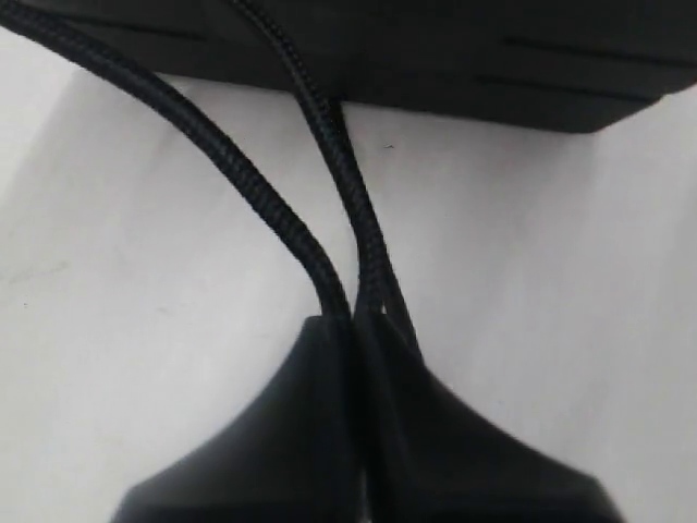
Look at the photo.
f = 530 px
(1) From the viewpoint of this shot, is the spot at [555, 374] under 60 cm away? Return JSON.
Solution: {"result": true}
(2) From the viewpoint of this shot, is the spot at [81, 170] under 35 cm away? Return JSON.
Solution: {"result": true}
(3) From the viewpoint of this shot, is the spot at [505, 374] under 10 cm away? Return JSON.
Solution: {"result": false}
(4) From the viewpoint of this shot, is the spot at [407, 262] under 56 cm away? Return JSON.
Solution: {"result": true}
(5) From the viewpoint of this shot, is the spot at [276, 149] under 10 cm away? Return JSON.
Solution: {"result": false}
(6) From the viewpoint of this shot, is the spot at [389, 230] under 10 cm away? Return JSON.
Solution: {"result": false}
